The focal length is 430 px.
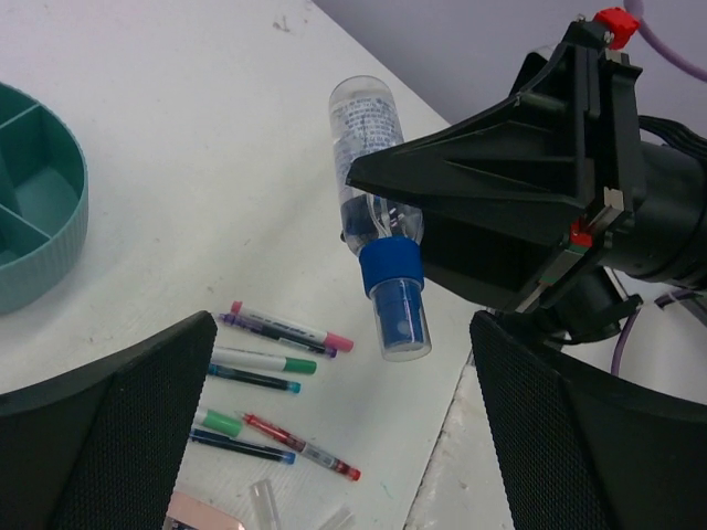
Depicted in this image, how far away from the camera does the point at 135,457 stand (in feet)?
0.324

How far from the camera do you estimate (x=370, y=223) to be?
156 millimetres

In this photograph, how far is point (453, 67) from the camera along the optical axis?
2.187ft

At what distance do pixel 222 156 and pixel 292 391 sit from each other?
0.254m

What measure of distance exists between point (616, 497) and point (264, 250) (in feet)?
1.288

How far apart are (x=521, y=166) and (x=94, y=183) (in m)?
0.372

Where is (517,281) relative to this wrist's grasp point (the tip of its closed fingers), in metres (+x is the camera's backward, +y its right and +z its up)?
(-0.039, 0.076, 0.019)

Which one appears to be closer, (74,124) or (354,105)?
(354,105)

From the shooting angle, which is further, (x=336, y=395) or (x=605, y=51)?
(x=336, y=395)

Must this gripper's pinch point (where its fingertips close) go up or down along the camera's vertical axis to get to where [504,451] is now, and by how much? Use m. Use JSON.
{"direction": "down", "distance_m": 0.026}

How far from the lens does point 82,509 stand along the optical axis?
0.080 metres

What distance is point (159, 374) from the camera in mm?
111

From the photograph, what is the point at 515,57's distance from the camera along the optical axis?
0.620 metres

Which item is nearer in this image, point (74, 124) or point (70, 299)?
point (70, 299)

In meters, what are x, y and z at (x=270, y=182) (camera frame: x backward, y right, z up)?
(-0.469, -0.098, 0.093)

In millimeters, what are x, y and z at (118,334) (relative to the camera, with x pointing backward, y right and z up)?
(-339, -192, -52)

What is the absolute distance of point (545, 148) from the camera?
0.547 ft

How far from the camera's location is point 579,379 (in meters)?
0.087

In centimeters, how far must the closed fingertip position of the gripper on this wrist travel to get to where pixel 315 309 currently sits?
28.6

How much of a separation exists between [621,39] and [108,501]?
28.9 cm

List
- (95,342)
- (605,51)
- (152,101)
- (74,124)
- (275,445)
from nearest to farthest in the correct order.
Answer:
(605,51), (95,342), (275,445), (74,124), (152,101)

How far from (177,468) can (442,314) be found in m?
0.414

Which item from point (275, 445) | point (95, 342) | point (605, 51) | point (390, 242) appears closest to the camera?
point (390, 242)

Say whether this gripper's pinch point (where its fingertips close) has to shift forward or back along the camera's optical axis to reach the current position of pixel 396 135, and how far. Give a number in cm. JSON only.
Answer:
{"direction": "forward", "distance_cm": 3.7}

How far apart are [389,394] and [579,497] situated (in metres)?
0.363

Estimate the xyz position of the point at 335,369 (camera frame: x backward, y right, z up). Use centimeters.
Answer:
(-41.5, -2.4, -9.7)

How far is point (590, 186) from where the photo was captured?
0.146 meters
